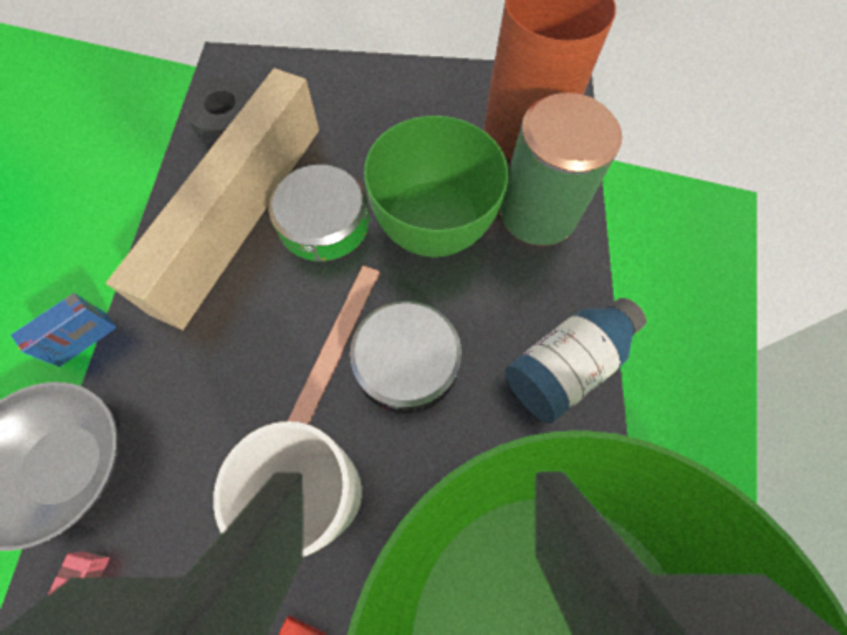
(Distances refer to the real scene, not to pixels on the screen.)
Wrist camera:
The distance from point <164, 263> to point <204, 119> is 19 centimeters.
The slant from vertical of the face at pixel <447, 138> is 6°.
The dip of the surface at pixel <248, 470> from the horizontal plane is 89°.
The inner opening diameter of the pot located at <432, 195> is 11 centimeters.
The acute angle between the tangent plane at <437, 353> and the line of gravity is 90°.
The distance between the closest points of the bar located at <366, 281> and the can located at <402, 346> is 1 centimeter.
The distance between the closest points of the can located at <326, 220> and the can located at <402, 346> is 7 centimeters.
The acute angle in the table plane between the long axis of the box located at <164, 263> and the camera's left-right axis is 67°.
